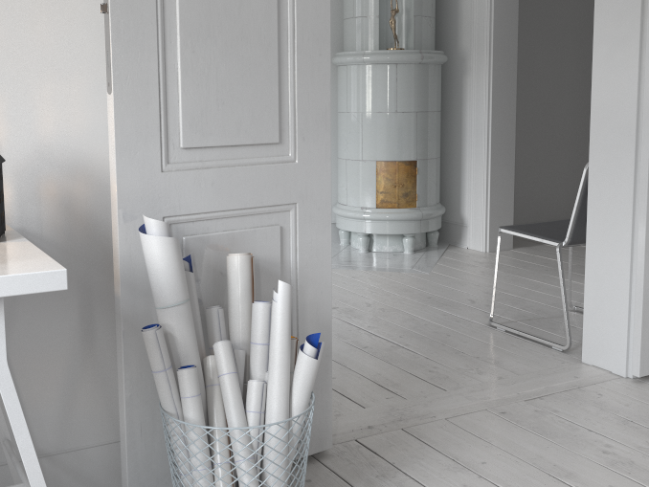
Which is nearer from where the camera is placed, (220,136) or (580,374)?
(220,136)

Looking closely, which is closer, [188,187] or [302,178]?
[188,187]

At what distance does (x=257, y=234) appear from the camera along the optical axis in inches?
90.0

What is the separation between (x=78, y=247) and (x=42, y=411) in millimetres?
430

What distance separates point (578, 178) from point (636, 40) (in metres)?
4.30

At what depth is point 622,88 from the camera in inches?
123

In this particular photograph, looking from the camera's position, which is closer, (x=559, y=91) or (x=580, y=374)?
(x=580, y=374)

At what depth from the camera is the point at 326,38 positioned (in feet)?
7.70

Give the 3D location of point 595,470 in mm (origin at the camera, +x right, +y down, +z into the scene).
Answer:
(772, 645, 2486)

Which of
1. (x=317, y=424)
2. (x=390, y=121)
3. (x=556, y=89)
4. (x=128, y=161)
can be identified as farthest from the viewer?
(x=556, y=89)

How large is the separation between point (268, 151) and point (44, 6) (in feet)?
2.22

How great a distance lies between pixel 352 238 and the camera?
593 cm

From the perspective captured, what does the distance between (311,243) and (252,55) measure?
557 mm

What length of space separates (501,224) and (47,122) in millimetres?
4179

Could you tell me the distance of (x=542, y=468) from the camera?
2.50 m

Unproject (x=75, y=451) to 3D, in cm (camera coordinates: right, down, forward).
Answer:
(-65, 54, 222)

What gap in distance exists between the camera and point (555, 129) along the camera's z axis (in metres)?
7.02

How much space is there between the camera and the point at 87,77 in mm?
2087

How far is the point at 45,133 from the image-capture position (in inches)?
81.0

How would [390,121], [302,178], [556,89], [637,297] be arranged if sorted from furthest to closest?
[556,89]
[390,121]
[637,297]
[302,178]

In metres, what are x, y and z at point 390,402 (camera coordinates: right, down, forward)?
(0.23, 0.55, 3.01)

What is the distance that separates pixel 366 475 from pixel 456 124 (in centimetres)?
384

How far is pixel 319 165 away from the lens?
239 centimetres
